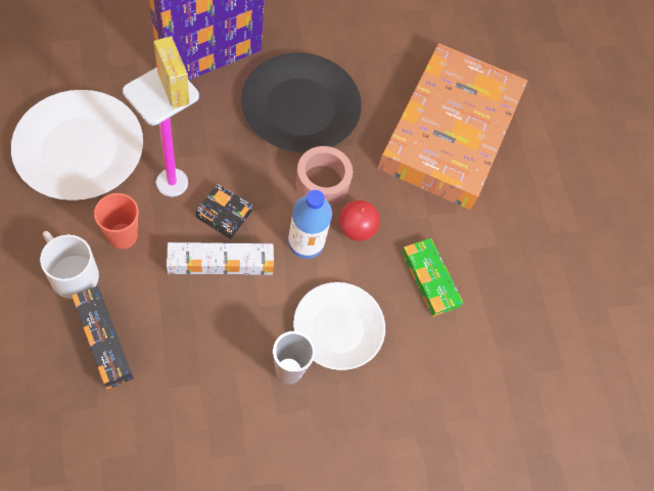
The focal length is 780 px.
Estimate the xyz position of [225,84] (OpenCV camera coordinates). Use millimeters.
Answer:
(-207, -328, 1592)

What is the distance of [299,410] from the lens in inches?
52.20

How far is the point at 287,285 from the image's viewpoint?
1420 millimetres

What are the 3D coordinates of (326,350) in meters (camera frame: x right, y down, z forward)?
(-0.001, 0.183, 1.372)

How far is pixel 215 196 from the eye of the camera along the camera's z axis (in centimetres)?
144.7

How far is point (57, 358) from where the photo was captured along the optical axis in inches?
51.71

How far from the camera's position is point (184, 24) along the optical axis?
1.433 metres

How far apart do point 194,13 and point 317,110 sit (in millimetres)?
313

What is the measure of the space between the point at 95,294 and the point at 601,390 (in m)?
0.899

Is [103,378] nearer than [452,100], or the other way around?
[103,378]

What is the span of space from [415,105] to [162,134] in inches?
20.40

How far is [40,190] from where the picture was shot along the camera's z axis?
141.7 cm

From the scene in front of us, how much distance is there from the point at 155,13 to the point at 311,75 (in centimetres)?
35.3

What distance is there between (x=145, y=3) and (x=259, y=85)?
0.323 m

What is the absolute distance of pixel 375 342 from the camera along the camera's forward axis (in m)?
1.376

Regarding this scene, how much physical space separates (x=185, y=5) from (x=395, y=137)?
0.462 m

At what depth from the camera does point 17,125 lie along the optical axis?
57.85 inches

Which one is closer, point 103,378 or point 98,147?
point 103,378

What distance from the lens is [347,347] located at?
138.0 cm

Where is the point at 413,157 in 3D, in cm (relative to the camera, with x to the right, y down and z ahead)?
(16.4, -16.8, 150.3)
